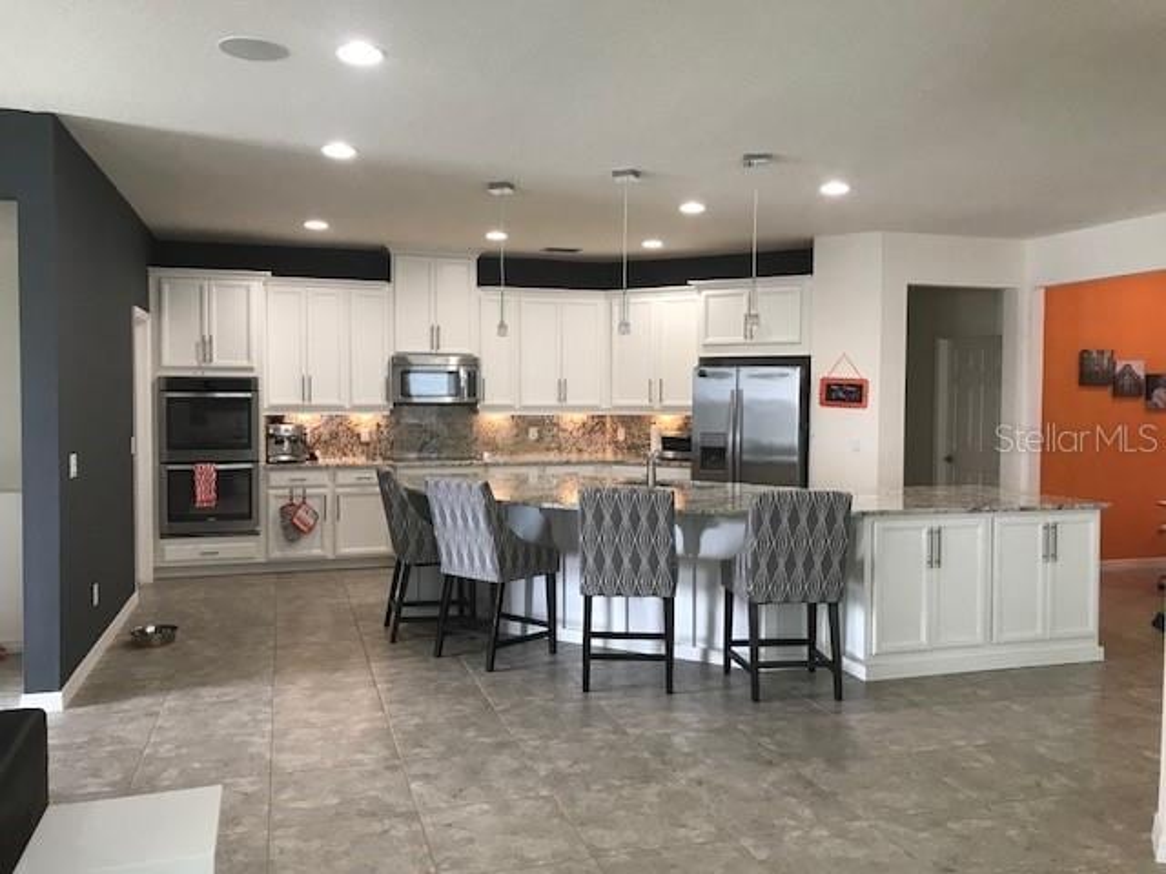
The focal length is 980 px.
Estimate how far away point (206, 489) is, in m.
7.36
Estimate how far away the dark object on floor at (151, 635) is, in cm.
550.4
